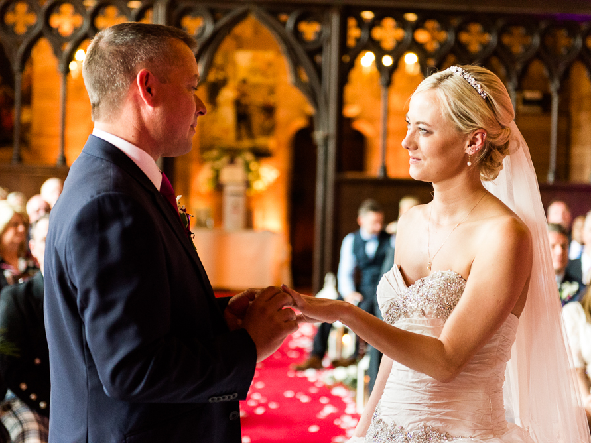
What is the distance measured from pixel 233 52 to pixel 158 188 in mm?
11906

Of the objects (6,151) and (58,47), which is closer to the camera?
(58,47)

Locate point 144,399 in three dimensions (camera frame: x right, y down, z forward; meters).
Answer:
(-0.32, 0.38, 1.30)

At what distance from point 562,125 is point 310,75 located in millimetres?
7134

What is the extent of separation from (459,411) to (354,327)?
474 millimetres

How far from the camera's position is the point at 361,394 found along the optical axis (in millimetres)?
4934

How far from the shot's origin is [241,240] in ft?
35.9

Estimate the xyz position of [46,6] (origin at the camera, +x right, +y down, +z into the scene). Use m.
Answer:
(-2.86, -2.47, 6.98)

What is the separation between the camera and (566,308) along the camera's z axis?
3.87 meters

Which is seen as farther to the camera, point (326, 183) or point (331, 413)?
point (326, 183)

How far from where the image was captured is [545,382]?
2.12 meters

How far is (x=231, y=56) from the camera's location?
42.5ft

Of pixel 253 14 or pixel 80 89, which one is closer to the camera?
pixel 253 14

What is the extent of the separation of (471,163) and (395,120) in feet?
36.3

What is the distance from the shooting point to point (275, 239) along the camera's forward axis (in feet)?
36.4

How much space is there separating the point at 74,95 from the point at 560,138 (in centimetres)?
962

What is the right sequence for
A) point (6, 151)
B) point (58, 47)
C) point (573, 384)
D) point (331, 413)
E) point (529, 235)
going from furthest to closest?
point (6, 151)
point (58, 47)
point (331, 413)
point (573, 384)
point (529, 235)

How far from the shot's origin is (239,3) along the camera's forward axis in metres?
7.09

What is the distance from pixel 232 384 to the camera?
140 cm

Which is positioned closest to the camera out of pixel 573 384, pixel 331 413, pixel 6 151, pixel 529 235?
pixel 529 235

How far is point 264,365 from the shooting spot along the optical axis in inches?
251

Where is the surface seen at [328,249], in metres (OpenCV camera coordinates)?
(0.40, 0.33, 7.26)

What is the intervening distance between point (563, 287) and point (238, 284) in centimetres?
722
